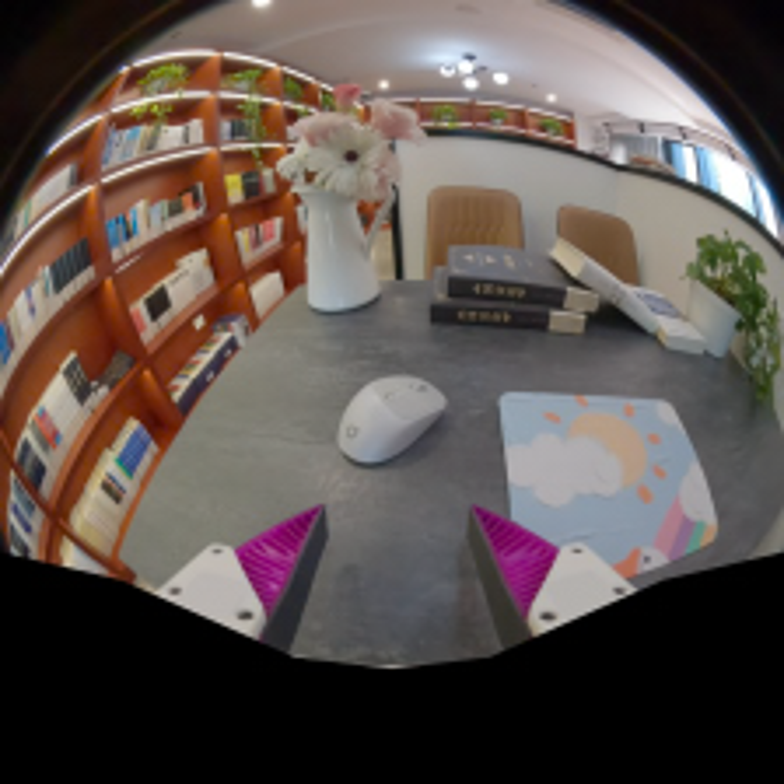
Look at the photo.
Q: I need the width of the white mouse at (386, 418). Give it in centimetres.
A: 6.4
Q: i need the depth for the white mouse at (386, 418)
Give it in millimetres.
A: 251
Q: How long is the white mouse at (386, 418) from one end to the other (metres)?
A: 0.096
